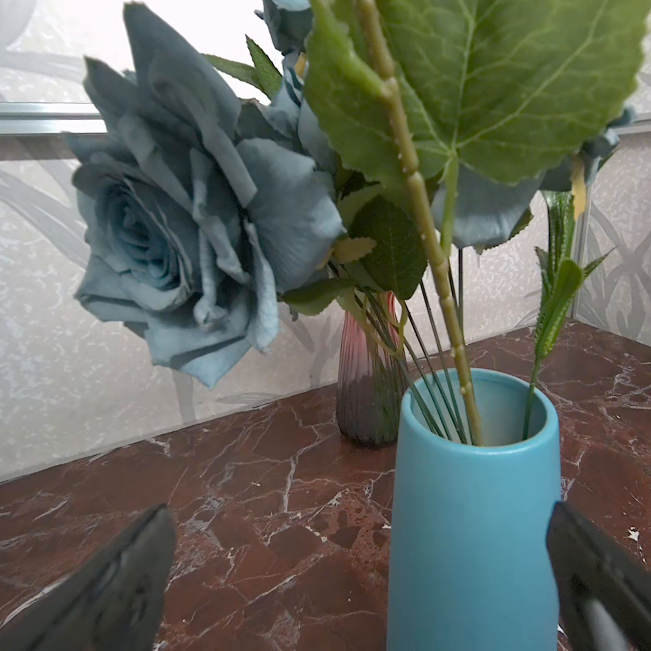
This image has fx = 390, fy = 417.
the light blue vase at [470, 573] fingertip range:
92 mm.
